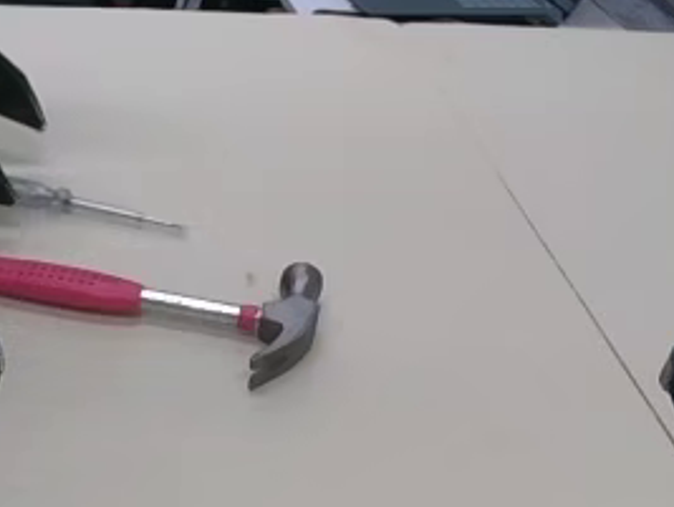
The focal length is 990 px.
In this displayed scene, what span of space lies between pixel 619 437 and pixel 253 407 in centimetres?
15.6

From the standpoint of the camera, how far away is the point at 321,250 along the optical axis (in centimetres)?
49.9

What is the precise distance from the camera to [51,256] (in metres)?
0.461

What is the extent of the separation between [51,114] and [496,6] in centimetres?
64.7

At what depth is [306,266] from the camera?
46.1 centimetres

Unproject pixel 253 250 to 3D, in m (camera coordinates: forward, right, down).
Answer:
(0.490, -0.043, -0.001)

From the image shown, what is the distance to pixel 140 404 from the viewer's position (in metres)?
0.396

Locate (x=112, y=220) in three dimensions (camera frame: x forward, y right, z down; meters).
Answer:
(0.490, -0.114, -0.016)

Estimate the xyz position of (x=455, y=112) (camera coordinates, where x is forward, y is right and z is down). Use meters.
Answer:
(0.653, 0.075, -0.091)

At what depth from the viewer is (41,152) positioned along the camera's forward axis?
0.533m

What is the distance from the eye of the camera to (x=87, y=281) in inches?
16.88

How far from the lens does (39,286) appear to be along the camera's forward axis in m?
0.426

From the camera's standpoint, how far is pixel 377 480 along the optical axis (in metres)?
0.384

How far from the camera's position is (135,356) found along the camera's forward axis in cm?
41.7
